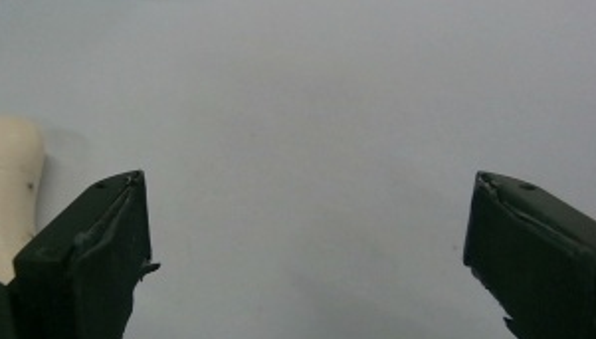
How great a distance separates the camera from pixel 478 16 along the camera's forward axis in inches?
8.89

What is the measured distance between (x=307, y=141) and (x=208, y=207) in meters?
0.05

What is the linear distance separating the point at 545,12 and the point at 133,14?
0.21 meters

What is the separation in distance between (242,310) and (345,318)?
3.5cm

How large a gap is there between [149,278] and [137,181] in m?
0.08

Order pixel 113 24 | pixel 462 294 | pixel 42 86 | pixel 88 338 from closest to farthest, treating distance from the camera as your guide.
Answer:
pixel 88 338
pixel 462 294
pixel 42 86
pixel 113 24

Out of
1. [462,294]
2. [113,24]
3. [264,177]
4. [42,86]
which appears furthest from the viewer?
[113,24]

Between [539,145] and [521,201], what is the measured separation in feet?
0.39

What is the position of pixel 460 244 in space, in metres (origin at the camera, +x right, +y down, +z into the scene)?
(0.060, 0.028, 0.163)

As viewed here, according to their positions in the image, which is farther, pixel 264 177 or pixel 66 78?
pixel 66 78

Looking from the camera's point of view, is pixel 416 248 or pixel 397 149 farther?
pixel 397 149

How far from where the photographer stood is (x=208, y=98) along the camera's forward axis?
7.68 inches

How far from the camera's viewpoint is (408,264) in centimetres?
15.8

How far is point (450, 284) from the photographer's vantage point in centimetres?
15.5

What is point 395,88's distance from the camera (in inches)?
7.89

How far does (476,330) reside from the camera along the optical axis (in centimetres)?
14.8

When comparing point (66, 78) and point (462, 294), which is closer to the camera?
point (462, 294)

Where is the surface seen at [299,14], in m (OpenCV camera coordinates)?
(0.001, -0.080, 0.225)

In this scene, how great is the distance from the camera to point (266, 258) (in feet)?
0.52

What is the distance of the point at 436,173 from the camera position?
7.00 inches

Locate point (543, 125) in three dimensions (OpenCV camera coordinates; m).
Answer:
(0.105, -0.019, 0.191)

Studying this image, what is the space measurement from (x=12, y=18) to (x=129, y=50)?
0.243 feet

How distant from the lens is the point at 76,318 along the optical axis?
63mm
